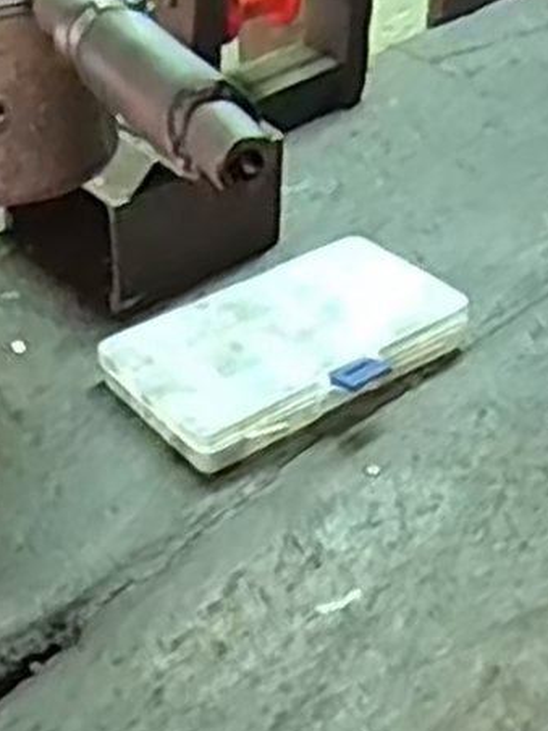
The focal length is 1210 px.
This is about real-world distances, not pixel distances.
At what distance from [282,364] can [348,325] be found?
48 millimetres

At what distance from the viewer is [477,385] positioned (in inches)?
24.55

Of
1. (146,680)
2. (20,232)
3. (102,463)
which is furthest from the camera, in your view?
(20,232)

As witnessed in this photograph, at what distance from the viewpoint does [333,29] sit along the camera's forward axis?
0.825m

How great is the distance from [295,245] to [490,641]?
294 mm

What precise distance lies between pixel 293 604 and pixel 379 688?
51 millimetres

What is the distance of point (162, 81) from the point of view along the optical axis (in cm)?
35.7

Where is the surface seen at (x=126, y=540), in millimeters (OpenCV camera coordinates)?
(-64, 77, 544)

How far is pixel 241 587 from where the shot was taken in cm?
52.3

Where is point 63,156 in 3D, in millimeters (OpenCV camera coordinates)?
(-82, -82, 473)

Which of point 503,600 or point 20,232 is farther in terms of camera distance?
point 20,232

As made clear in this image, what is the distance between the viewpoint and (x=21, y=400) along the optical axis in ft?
2.030

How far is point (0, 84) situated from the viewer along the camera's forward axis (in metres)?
0.445

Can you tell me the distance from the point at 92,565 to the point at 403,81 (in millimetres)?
509

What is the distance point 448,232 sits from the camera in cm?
73.7

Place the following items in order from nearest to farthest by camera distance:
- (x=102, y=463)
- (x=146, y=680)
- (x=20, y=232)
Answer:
(x=146, y=680)
(x=102, y=463)
(x=20, y=232)

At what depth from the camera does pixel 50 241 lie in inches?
28.16

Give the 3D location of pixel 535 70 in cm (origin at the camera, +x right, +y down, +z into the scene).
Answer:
(21.1, -23.7, 95.3)

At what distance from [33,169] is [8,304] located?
0.221 metres

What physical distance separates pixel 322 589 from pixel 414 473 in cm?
8.2

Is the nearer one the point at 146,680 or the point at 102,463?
the point at 146,680

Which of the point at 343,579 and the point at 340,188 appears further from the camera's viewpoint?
the point at 340,188

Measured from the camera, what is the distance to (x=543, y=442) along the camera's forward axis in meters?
0.591
